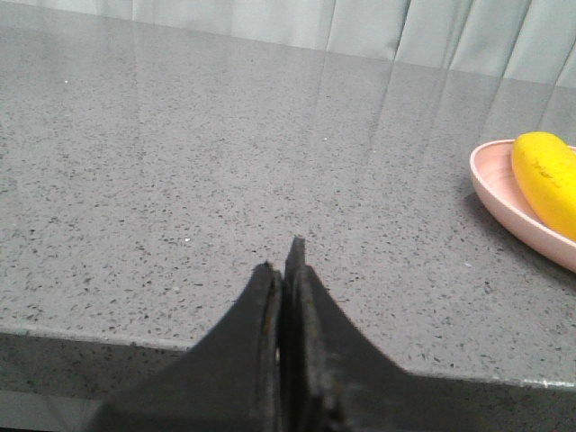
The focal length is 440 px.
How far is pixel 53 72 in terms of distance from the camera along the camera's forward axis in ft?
1.485

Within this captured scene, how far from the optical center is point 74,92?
41.0 cm

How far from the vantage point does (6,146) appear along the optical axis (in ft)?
0.995

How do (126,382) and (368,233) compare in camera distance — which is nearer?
(126,382)

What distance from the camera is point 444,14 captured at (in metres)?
0.714

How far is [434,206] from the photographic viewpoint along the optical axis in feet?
1.024

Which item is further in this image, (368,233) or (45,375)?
(368,233)

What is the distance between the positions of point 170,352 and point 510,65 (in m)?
0.771

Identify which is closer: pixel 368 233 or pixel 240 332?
pixel 240 332

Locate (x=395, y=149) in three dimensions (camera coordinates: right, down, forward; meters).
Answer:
(0.096, -0.042, 0.398)

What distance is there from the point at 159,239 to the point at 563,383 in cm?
20.1

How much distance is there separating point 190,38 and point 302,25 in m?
0.184

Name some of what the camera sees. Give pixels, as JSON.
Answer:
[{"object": "plate", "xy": [499, 194]}]

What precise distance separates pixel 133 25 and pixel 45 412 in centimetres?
63.9

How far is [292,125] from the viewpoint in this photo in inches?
16.41

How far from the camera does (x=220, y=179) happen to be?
0.304 m

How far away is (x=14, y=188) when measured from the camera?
260 millimetres

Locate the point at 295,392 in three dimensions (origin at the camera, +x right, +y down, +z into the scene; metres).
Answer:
(0.001, 0.038, 0.085)
